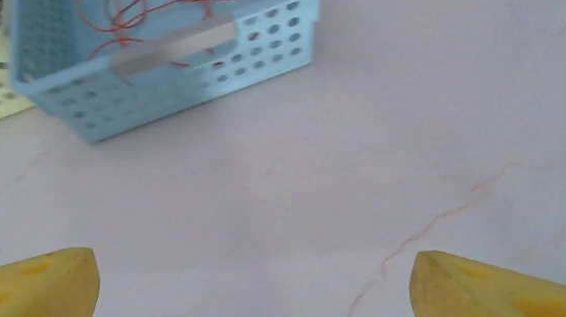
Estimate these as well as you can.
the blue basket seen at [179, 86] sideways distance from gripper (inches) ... 2.0 left
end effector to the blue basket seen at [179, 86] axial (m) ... 0.190
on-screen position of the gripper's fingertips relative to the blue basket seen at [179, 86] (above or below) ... below
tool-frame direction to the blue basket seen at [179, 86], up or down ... down
